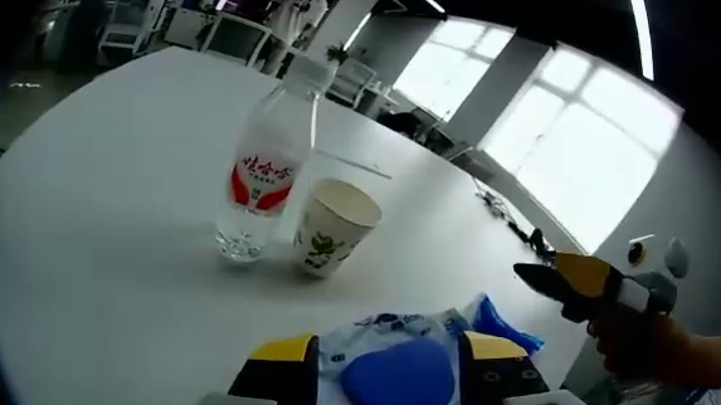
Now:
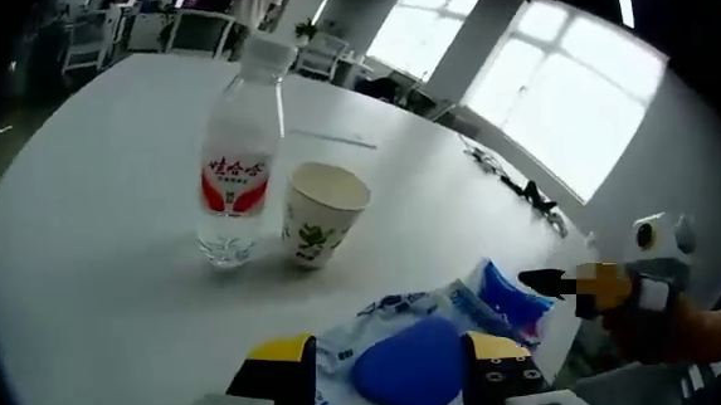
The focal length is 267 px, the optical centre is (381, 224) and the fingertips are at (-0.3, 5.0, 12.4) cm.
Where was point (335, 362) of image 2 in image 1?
[327, 363]
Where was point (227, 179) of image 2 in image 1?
[256, 176]
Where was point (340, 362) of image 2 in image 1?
[332, 364]
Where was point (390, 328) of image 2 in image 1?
[384, 342]
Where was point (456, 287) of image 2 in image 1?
[450, 315]
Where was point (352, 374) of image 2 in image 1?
[342, 376]
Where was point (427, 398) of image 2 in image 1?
out of view
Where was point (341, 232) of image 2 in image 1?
[350, 246]
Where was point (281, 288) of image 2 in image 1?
[288, 290]
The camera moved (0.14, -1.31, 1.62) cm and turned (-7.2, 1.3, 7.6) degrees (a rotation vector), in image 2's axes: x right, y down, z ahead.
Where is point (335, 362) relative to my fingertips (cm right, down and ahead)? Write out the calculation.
In image 1: (327, 363)
Lens distortion: large, but it has little effect on this depth
Without the rotation = (327, 363) rotated by (7.2, -1.3, -7.6) degrees = (340, 329)
Disparity in y = 329 - 362 = -33 px
Pixels from centre = 329 - 224 = 105 px
Depth = (focal length * move down - pixels from centre * move ahead) / disparity = (267 * (-1.31) - 105 * 1.62) / (-33) = (-349.77 - 170.1) / (-33) = -519.87 / (-33) = 15.8 cm
Right of the camera ≈ -3.0 cm
Down from the camera ≈ 9.1 cm
Offset = (right, down, depth) - fingertips = (-3.0, 9.1, 15.8) - (-0.3, 5.0, 12.4) = (-2.7, 4.1, 3.4) cm
Between the fingers? no
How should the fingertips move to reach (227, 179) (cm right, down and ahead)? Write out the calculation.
In image 1: (256, 176)
Lens distortion: too large to triangulate
Depth ≈ 14.2 cm
Right of the camera ≈ -9.4 cm
Down from the camera ≈ -2.8 cm
Offset = (right, down, depth) - fingertips = (-9.4, -2.8, 14.2) - (-0.3, 5.0, 12.4) = (-9.1, -7.8, 1.8) cm
Between the fingers? no
